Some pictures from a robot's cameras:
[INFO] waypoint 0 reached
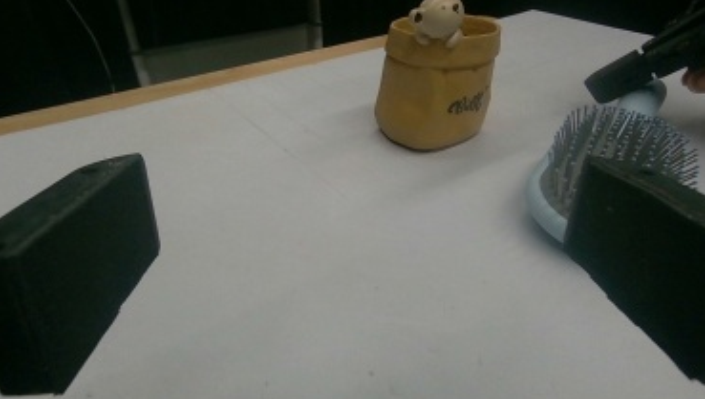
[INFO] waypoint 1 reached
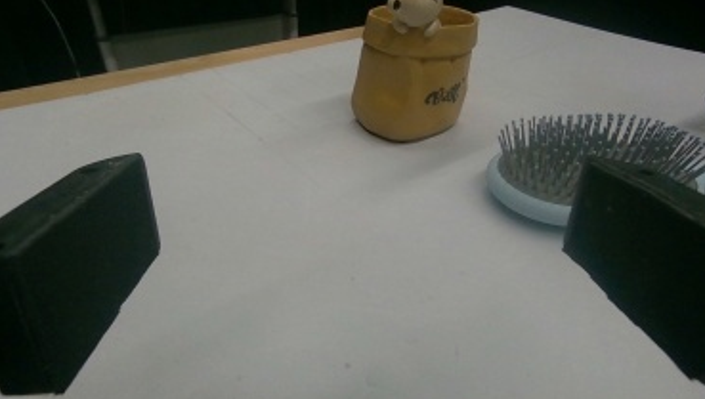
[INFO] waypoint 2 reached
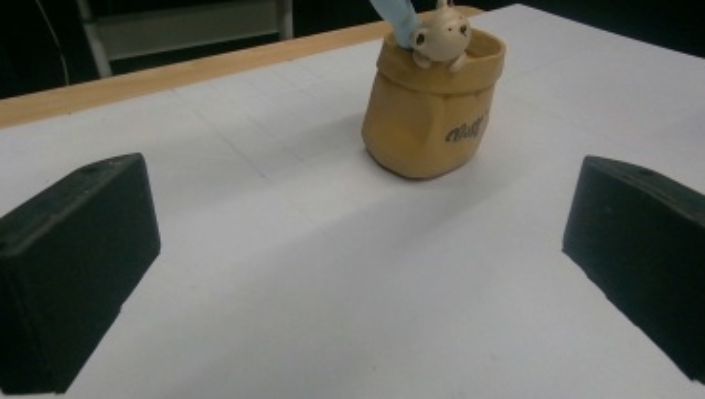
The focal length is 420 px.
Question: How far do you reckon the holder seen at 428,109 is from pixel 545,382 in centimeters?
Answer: 14.7

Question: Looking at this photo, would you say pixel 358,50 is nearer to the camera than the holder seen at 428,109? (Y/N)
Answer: N

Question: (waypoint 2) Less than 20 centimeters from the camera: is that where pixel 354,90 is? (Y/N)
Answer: N

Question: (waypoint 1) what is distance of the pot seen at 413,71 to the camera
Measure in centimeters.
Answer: 26.4

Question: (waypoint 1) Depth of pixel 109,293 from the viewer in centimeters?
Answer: 7.2

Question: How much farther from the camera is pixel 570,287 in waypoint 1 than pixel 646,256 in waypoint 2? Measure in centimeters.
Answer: 11.8

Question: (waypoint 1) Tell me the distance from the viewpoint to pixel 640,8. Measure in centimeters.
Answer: 110.2

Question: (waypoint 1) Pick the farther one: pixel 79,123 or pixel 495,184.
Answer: pixel 79,123

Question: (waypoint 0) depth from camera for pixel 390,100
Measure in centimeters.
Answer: 28.8

